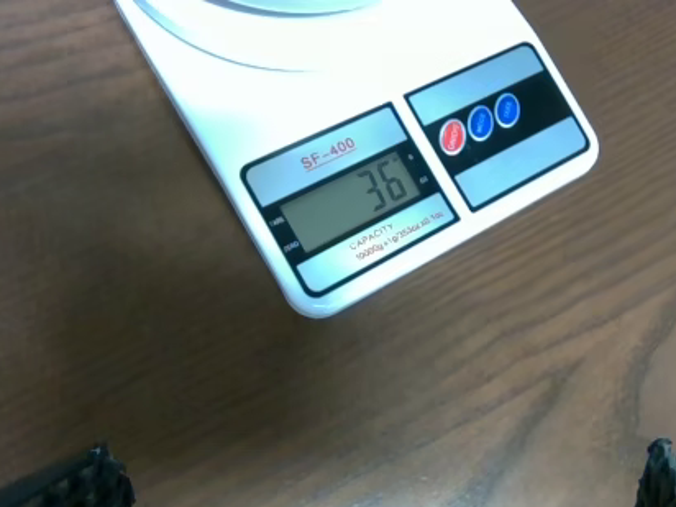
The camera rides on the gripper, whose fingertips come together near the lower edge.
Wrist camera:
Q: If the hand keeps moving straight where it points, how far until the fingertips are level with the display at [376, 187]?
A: 131 millimetres
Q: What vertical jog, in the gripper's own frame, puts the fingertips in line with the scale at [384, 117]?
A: Up by 43 millimetres
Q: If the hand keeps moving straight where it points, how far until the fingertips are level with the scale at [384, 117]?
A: 149 millimetres
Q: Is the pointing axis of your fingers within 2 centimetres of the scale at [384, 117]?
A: Nope
